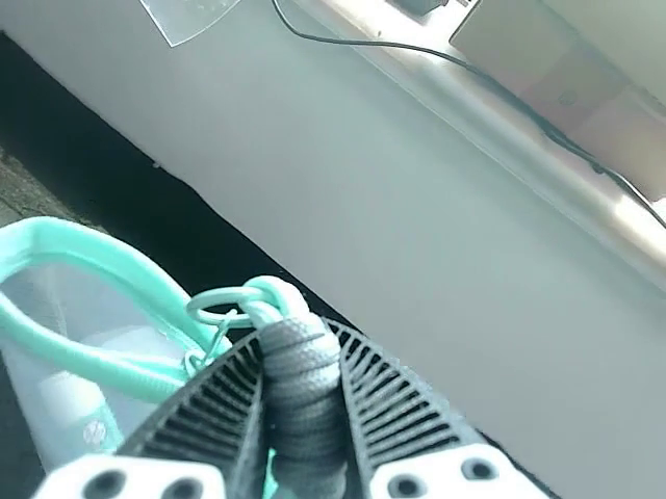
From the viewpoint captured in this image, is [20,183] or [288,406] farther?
[20,183]

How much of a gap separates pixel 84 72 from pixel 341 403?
512 millimetres

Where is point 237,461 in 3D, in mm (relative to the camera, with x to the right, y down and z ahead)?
(-19, 38, 84)

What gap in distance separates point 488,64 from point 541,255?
142mm

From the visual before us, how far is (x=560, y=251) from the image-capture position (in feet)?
1.121

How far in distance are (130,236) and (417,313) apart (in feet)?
0.901

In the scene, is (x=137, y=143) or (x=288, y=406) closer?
(x=288, y=406)

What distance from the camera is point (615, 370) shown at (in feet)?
1.230

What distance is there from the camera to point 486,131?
0.325m

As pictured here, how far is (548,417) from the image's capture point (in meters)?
0.426

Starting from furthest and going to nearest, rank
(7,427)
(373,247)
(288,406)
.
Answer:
(373,247) > (7,427) > (288,406)

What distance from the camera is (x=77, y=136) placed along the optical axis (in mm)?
479

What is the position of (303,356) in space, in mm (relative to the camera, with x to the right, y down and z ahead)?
(-9, 24, 107)

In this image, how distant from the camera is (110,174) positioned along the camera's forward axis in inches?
18.52

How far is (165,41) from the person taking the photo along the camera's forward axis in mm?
415

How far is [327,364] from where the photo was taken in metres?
0.108

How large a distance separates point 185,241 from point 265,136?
0.438 feet
